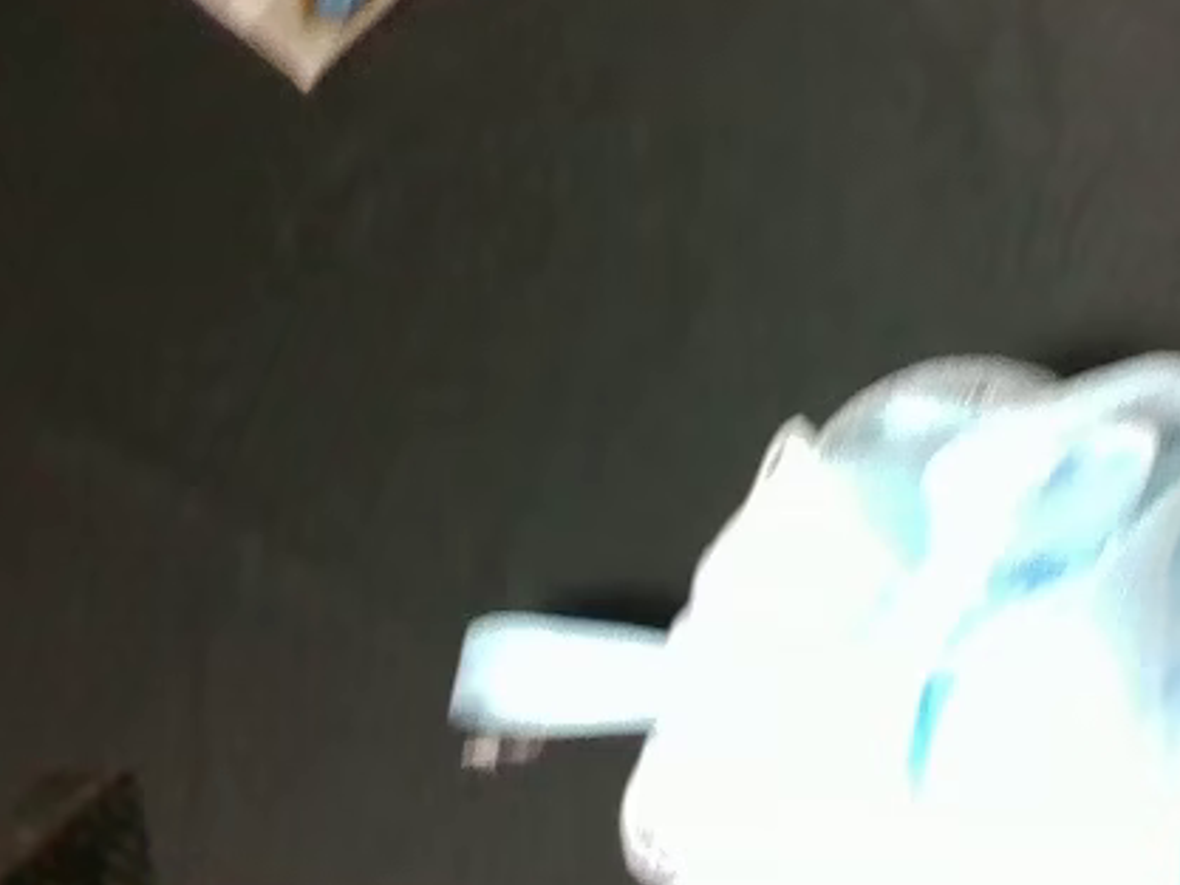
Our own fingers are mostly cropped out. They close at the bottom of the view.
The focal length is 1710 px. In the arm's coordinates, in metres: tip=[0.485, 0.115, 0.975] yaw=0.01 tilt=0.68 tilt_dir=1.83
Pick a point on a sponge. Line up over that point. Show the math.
Sponge: at (1093, 725)
Going straight down, the gripper lands at: (998, 875)
Offset right in the picture ≈ 0.015 m
Offset up in the picture ≈ 0.021 m
Picture right, in the arm's axes = (cos(yaw), sin(yaw)) = (cos(0.01), sin(0.01)) = (1.000, 0.010)
Picture up, in the arm's axes = (-sin(yaw), cos(yaw)) = (-0.010, 1.000)
Move = offset right × picture right + offset up × picture up = 0.015 × (1.000, 0.010) + 0.021 × (-0.010, 1.000) = (0.015, 0.021) m
New position = tip + move = (0.485, 0.115) + (0.015, 0.021) = (0.500, 0.136) m
Distance to move = √(0.015² + 0.021²) = 0.026 m
Lined up before the move (within 0.02 m)? 0.026 ≥ 0.02, so no
